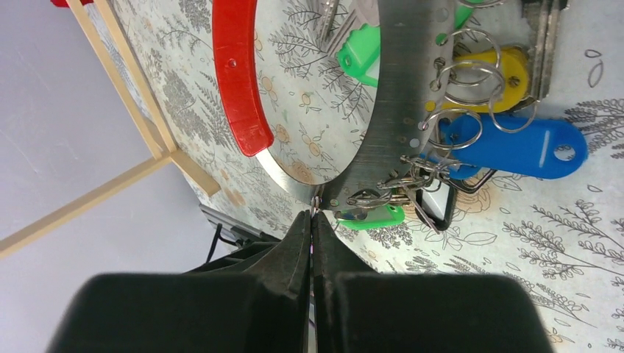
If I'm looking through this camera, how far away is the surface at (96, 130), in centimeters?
63.8 centimeters
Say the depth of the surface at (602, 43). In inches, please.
3.7 inches
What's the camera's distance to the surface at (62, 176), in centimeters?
61.1 centimeters
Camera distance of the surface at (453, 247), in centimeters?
19.0 centimeters
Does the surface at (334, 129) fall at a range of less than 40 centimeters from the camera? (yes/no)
yes
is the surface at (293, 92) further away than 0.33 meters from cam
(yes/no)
no
